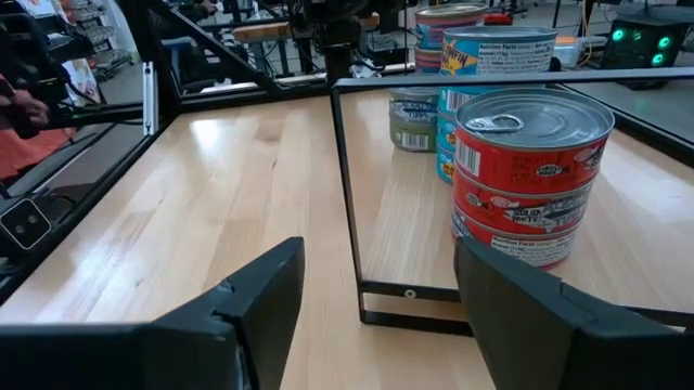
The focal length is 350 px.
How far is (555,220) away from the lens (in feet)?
0.700

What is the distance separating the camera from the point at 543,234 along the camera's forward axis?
0.718 feet

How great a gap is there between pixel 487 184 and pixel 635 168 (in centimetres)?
30.7

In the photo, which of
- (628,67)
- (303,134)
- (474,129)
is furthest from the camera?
(628,67)

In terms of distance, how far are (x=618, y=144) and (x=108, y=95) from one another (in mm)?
4455

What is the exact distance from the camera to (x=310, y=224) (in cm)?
37.6

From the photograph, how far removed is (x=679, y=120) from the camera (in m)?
2.402

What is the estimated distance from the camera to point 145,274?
1.108ft

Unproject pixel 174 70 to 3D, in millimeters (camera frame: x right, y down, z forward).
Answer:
(-372, -263, 745)

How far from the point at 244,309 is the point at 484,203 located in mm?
192

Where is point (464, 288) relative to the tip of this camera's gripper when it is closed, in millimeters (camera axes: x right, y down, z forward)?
(22, 8, -11)

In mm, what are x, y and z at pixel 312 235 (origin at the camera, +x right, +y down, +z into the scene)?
(-36, 43, 360)

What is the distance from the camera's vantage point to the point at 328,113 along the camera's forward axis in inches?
25.90

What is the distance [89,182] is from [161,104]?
0.888 ft

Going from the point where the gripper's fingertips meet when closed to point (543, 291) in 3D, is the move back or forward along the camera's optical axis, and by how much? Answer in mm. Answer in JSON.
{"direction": "back", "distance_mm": 39}

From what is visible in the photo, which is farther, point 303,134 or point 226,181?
point 303,134

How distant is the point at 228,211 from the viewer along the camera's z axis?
41.3 centimetres

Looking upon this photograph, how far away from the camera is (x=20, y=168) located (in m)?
2.714

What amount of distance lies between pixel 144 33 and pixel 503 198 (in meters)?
0.736

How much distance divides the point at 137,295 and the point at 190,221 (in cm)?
10.7

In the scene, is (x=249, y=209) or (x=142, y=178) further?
(x=142, y=178)

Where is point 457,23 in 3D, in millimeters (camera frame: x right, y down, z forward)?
(127, -200, 408)

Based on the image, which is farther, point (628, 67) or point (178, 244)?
point (628, 67)

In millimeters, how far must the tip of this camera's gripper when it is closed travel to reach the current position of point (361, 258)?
159

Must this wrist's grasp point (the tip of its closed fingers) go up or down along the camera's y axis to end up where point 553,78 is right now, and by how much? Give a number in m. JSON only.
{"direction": "up", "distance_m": 0.068}

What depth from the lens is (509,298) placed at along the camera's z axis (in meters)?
0.077

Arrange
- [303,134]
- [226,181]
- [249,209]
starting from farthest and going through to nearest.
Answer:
[303,134]
[226,181]
[249,209]
